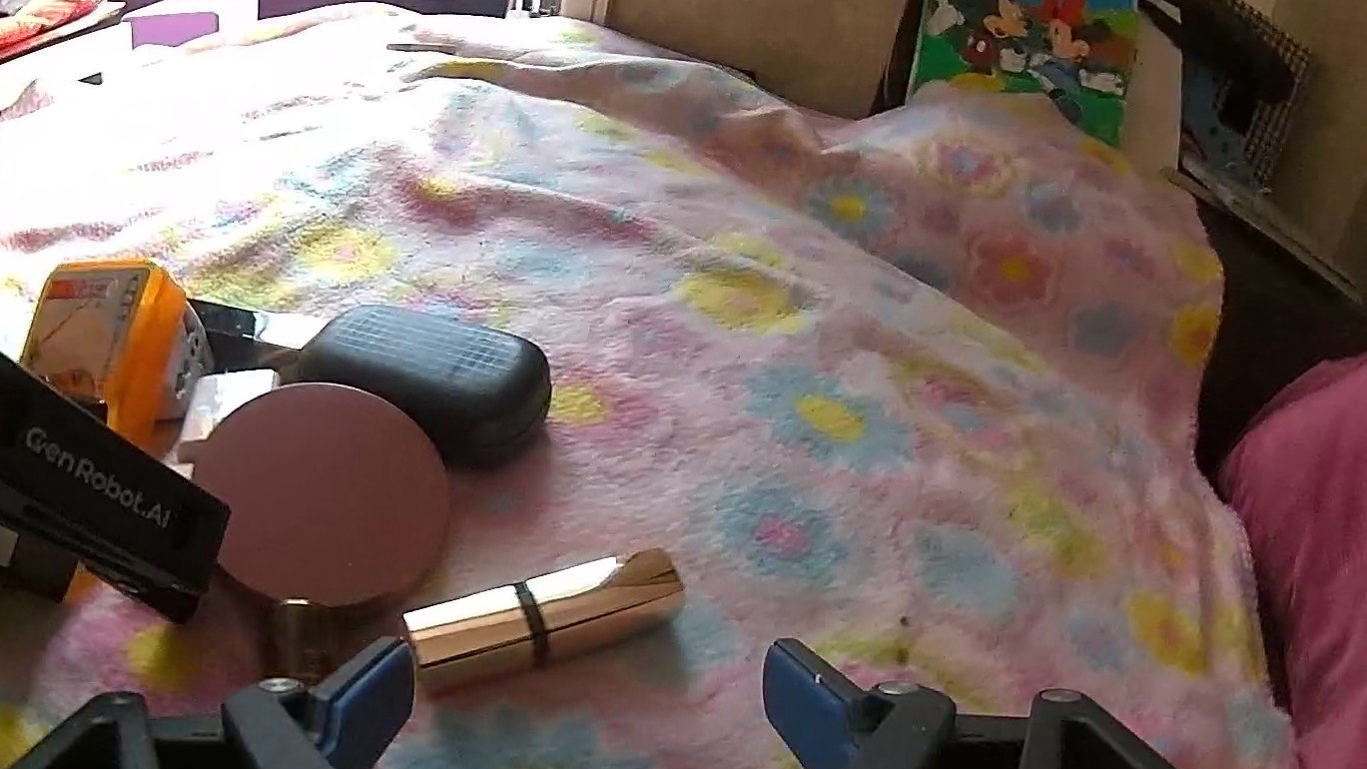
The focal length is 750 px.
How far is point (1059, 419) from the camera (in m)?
0.320
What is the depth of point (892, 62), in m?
0.658
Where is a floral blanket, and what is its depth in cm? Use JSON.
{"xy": [889, 369], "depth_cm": 30.4}
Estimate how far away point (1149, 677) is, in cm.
20.9
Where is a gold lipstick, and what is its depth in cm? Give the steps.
Position in the image: (523, 626)
Opposite edges: (535, 578), (557, 658)
Size in the image = √((557 − 535)² + (658 − 578)²) = 83 px
Actual size ≈ 2.0 cm
Depth = focal length × actual size ÷ size in the image = 750 × 2.0 ÷ 83 = 18.1 cm
